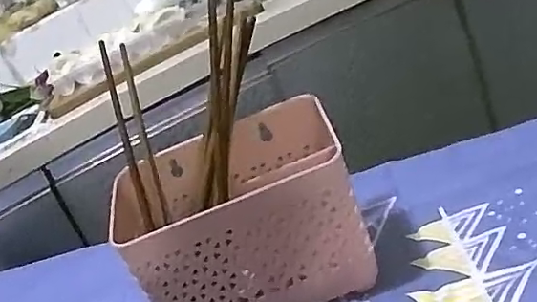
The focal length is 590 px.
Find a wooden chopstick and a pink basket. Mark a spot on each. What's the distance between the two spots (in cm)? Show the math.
Wooden chopstick: at (158, 181), depth ~ 43.0 cm
Pink basket: at (286, 249), depth ~ 37.8 cm
Gap in the image plane ~ 10.7 cm
Depth gap = 43.0 - 37.8 = 5.2 cm
Distance = sqrt(gap in the image plane**2 + depth gap**2) = sqrt(10.7**2 + 5.2**2) = 11.9 cm
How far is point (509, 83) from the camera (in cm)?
97.8
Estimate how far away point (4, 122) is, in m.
1.101
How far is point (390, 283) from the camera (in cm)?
39.8
